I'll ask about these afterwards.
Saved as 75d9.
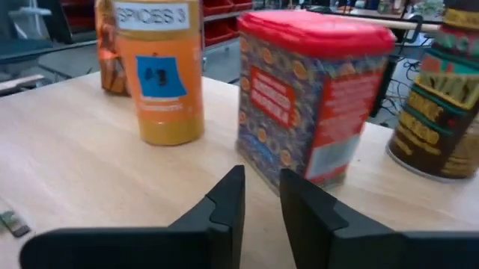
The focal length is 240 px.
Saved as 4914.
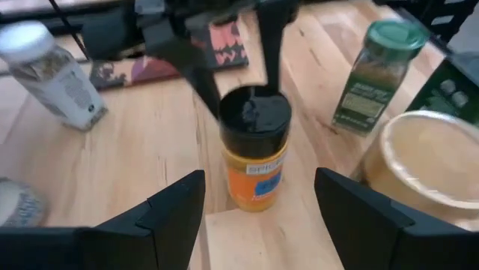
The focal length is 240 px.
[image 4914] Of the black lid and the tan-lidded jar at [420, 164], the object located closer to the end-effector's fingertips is the black lid.
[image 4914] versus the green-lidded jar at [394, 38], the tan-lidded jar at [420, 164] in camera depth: closer
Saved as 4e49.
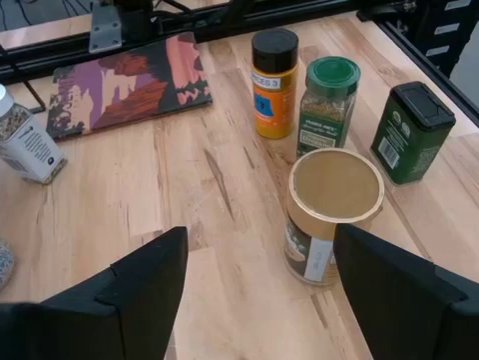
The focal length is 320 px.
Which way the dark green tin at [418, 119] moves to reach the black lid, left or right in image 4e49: left.
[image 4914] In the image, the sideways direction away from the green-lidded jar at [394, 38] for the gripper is left.
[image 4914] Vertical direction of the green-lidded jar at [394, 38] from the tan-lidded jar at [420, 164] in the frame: up
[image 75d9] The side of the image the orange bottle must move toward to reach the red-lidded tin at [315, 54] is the right.
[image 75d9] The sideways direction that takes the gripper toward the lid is right.
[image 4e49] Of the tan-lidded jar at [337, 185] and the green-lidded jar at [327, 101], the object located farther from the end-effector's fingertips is the green-lidded jar.
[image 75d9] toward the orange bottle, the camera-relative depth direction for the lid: farther
